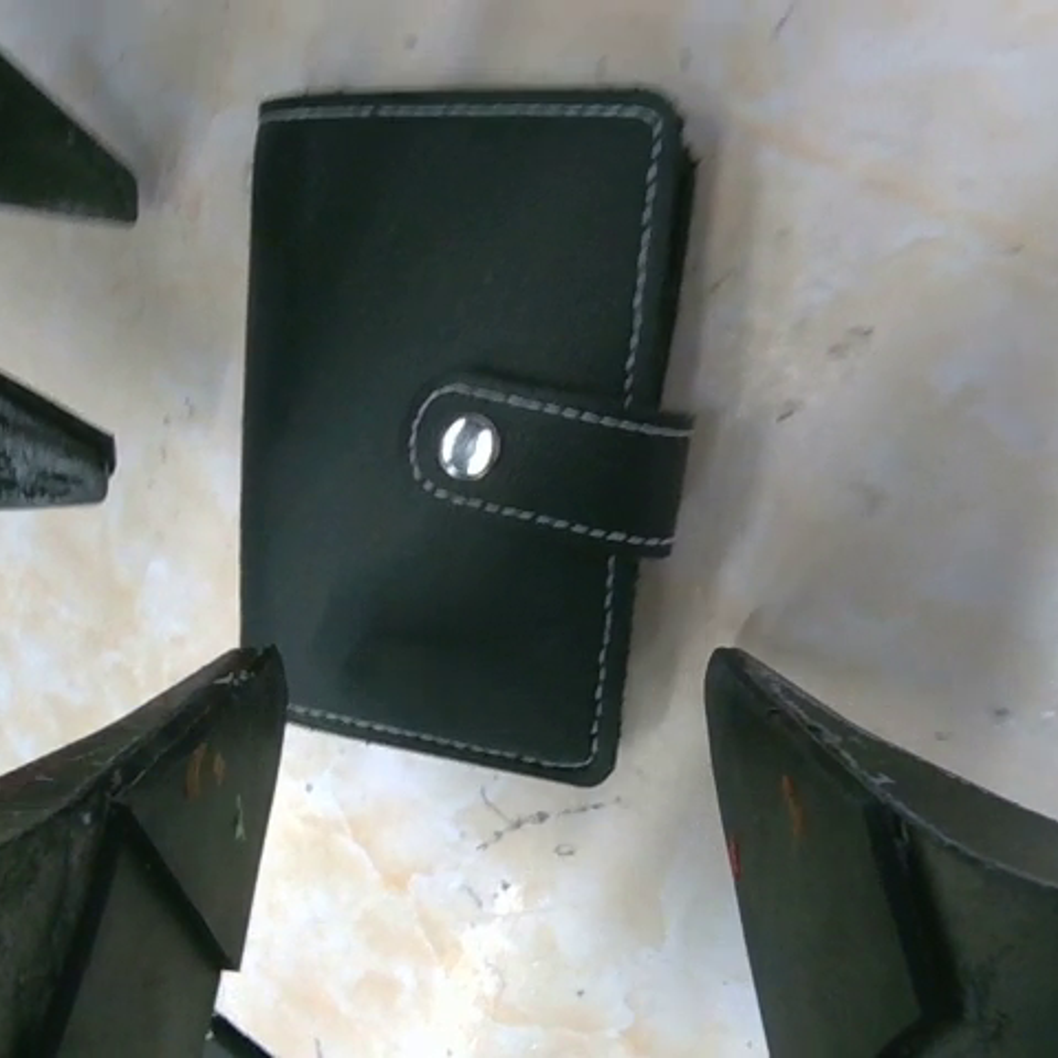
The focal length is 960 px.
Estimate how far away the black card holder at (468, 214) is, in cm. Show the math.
Physical size ≈ 10.4 cm
Edges: (457, 757), (476, 92)
Apparent size = sqrt((476 - 457)^2 + (757 - 92)^2) = 665 px
Depth = focal length * physical size / apparent size = 960 * 10.4 / 665 = 15.0 cm
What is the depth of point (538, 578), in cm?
14.6
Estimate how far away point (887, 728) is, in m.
0.149
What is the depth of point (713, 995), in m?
0.170
